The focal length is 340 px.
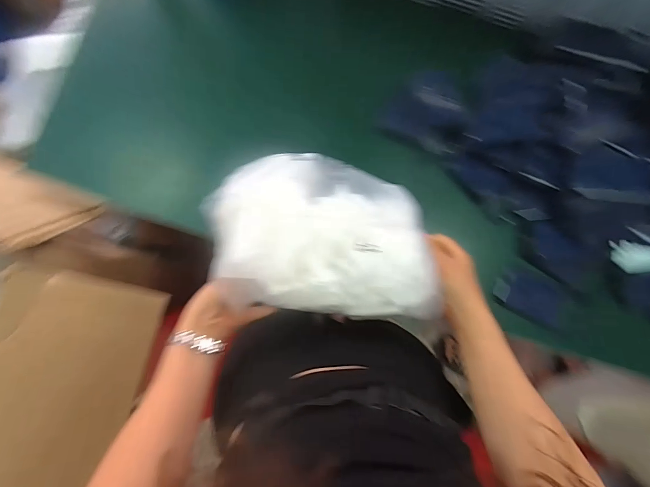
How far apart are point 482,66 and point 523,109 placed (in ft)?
0.40

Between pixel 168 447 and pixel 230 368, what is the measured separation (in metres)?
0.19

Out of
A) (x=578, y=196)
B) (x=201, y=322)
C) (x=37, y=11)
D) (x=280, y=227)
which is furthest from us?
(x=37, y=11)

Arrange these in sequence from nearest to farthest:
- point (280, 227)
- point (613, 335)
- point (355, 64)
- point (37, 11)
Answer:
point (280, 227)
point (613, 335)
point (355, 64)
point (37, 11)

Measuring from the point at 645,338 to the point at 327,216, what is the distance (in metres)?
0.63

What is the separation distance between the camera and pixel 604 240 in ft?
1.91

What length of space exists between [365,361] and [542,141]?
46.6cm

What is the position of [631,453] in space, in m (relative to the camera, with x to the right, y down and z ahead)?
(0.684, 0.469, 0.762)

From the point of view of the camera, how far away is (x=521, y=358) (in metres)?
1.29

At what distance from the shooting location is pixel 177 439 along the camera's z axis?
1.172ft

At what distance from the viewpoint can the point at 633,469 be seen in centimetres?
75.5

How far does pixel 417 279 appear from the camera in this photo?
0.41 m

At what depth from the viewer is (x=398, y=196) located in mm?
453

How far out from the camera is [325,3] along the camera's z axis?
2.341 feet

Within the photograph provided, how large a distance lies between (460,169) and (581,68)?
9.69 inches

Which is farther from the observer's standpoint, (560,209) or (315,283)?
(560,209)

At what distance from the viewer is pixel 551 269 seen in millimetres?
602

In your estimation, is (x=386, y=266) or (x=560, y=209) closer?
(x=386, y=266)

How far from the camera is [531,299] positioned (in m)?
0.60

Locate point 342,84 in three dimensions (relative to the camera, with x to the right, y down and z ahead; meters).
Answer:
(0.041, -0.366, 0.776)

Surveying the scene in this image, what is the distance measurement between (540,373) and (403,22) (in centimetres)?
129.7

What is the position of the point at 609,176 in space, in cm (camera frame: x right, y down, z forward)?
(51.1, -12.1, 60.9)

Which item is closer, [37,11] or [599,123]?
[599,123]
